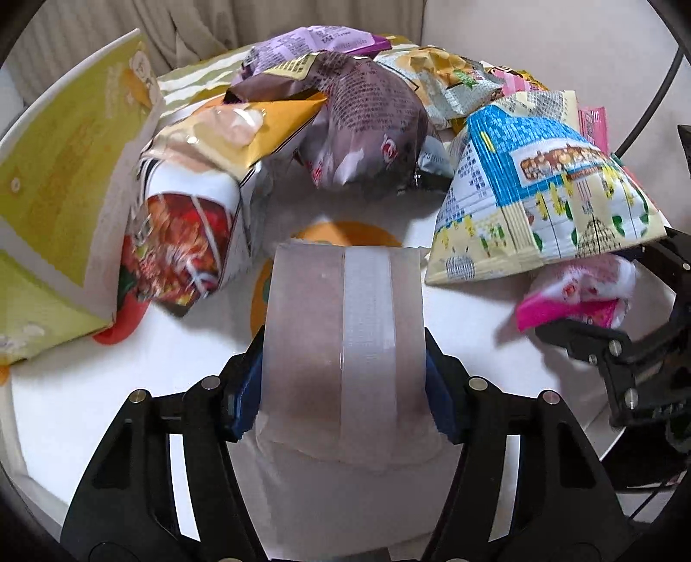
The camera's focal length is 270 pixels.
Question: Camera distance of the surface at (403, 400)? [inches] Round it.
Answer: 3in

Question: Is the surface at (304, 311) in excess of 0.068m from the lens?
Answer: yes

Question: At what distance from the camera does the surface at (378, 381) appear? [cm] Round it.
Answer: 8cm

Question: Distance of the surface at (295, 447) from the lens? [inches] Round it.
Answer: 3in

